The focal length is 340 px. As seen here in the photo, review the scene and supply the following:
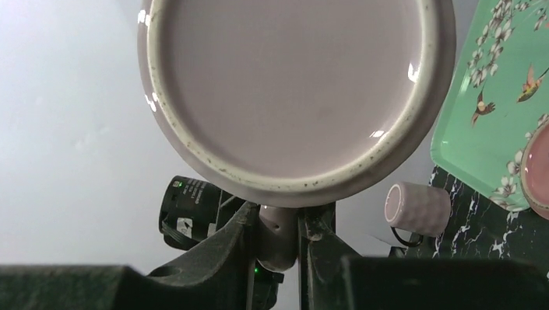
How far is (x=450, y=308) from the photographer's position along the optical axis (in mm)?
29

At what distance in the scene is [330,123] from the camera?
4.34 inches

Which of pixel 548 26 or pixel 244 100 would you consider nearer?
pixel 244 100

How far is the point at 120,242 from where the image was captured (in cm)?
77.3

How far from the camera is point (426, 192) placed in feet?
1.841

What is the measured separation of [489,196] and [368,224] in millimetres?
324

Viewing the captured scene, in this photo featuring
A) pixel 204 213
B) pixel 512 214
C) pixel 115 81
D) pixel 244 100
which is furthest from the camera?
pixel 115 81

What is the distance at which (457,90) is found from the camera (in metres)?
0.606

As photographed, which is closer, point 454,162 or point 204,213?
point 204,213

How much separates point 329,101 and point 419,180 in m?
0.656

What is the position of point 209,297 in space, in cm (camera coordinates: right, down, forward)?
(-1.3, 2.9, 6.7)

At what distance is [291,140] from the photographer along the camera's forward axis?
113 millimetres

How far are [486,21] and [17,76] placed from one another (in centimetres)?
89.4

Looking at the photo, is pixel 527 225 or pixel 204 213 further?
pixel 527 225

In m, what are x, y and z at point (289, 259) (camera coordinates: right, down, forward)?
(0.006, 0.041, 0.128)

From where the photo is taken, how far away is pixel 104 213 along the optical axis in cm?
76.1

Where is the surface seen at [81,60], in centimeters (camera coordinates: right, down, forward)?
(-38.0, -18.7, 69.7)

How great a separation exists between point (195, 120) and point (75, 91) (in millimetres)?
710

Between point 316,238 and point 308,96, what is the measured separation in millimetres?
46

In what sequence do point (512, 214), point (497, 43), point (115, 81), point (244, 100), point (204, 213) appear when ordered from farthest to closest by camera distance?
point (115, 81) > point (497, 43) > point (512, 214) > point (204, 213) > point (244, 100)

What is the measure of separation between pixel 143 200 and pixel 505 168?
67.7 cm

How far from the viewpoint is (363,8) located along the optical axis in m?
0.108

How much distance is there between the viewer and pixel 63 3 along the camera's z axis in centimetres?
67.9
